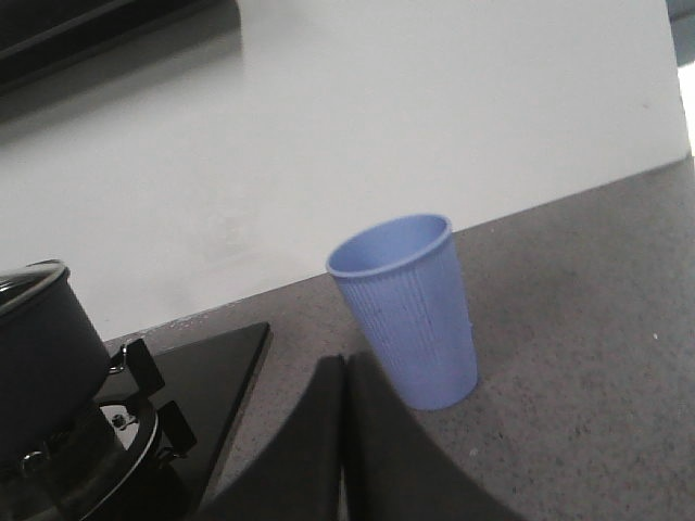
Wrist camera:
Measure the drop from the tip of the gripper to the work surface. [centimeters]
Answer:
15.4
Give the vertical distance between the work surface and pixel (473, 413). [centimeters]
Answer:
0.0
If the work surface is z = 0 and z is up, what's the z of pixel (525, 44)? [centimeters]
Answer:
16.4
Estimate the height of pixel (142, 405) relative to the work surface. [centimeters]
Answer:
1.6
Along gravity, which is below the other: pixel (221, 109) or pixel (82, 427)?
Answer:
pixel (82, 427)
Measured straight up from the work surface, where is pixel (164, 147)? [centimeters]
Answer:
19.2
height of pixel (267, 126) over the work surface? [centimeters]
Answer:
17.6
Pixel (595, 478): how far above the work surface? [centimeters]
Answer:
0.0
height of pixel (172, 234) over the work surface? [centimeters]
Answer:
9.8
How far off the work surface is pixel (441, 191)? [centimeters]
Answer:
4.7
